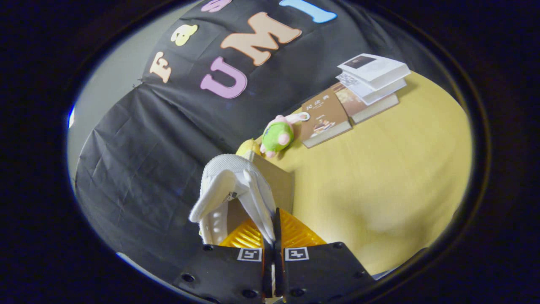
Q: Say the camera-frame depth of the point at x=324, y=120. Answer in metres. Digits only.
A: 0.402
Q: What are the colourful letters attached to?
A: The colourful letters are on the black cloth.
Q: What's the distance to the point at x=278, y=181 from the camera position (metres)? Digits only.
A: 0.356
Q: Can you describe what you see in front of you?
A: I see my gripper holding something pale grey or white over a pale yellow surface, with a green and pink toy, some brown and white box-like or book-like items, and a black cloth with colourful letters behind.
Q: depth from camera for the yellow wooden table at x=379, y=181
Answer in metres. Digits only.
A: 0.218
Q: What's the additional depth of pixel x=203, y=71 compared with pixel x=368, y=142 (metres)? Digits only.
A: 0.373
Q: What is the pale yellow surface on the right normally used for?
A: Putting things on
